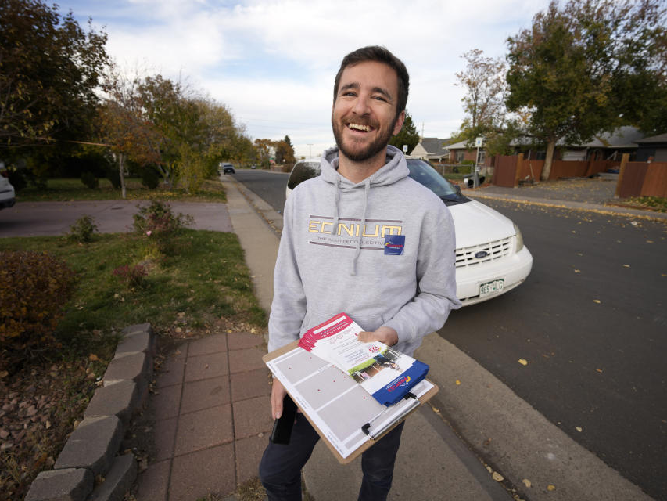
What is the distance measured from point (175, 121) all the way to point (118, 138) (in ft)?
8.27

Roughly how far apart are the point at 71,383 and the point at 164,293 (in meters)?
1.91

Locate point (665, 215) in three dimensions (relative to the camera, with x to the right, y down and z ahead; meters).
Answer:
(11.48, -1.21, 10.57)

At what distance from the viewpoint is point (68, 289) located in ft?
9.60

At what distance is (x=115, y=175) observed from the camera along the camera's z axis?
58.8 feet

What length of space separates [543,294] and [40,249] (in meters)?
8.84

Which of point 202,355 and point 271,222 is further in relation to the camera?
point 271,222

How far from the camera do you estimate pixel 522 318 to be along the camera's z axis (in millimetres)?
3928

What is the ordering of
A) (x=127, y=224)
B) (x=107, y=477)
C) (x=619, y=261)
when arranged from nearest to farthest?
(x=107, y=477)
(x=619, y=261)
(x=127, y=224)

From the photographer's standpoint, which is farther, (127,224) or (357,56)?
(127,224)

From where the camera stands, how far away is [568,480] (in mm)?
1961

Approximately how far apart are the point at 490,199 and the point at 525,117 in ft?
40.2

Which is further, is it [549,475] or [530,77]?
[530,77]

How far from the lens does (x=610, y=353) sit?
3198 mm

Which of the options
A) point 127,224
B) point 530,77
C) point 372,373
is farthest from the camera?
point 530,77

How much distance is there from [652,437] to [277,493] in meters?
2.68

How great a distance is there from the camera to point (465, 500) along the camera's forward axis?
6.01 feet

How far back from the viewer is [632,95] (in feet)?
67.9

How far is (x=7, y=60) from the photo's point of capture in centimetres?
474

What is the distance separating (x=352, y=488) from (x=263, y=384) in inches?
44.8

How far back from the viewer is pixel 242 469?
2.06 m

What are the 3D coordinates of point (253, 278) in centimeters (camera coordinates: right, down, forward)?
(-127, 45, 531)

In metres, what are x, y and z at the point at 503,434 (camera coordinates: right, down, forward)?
(1.25, 1.35, 2.32)
